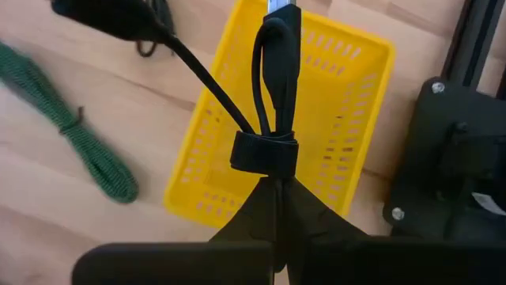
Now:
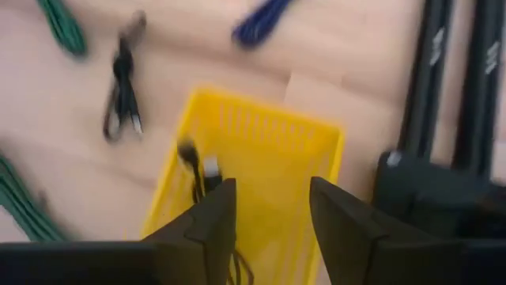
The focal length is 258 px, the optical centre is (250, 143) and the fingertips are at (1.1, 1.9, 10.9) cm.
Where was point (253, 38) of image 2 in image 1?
out of view
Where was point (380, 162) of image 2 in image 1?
[423, 90]
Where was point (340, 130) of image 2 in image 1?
[390, 48]
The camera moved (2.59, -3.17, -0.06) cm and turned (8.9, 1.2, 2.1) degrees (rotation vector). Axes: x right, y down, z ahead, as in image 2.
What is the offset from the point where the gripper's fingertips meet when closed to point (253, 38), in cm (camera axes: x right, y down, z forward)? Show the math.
Same point in image 1: out of view, so can't triangulate
Depth ≈ 25.3 cm
Right of the camera = (x − centre x) × depth ÷ focal length = (253 − 250) × 25.3 ÷ 258 = 0.3 cm
Down from the camera = (y − centre y) × depth ÷ focal length = (38 − 143) × 25.3 ÷ 258 = -10.3 cm
Offset = (right, down, depth) − fingertips = (0.3, -10.3, 25.3) − (1.1, 1.9, 10.9) = (-0.8, -12.2, 14.4) cm
Would the fingertips close on that exact spot? no
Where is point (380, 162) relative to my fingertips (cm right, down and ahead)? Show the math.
Same point in image 1: (423, 90)
Lens distortion: small
Corrected for the turn = (423, 90) rotated by (-8.9, -1.2, -2.1) degrees = (411, 125)
Disparity in y = 125 − 162 = -37 px
Pixels from centre = 125 − 143 = -18 px
Depth = (focal length × move down − pixels from centre × move ahead) ÷ disparity = (258 × (-3.17) − (-18) × (-0.06)) ÷ (-37) = (-817.86 − 1.08) ÷ (-37) = -818.94 ÷ (-37) = 22.1 cm
Right of the camera = (x − centre x) × depth ÷ focal length = (380 − 250) × 22.1 ÷ 258 = 11.1 cm
Down from the camera = (y − centre y) × depth ÷ focal length = (162 − 143) × 22.1 ÷ 258 = 1.6 cm
Offset = (right, down, depth) − fingertips = (11.1, 1.6, 22.1) − (1.1, 1.9, 10.9) = (10.0, -0.3, 11.2) cm
Would the fingertips close on that exact spot? no
